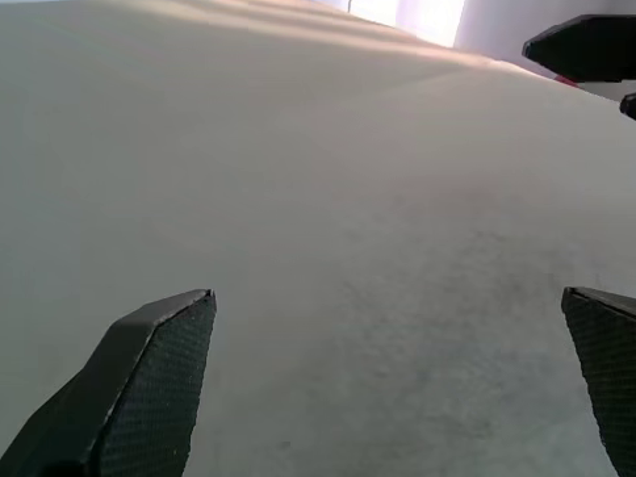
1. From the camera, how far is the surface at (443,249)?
Around 0.260 m.
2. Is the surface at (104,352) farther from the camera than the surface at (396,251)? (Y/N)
N.
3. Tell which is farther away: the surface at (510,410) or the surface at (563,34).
That's the surface at (563,34).
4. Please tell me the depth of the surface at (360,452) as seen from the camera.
Maybe 0.159 m.
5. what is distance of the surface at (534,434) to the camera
The camera is 0.169 m from the surface at (534,434).
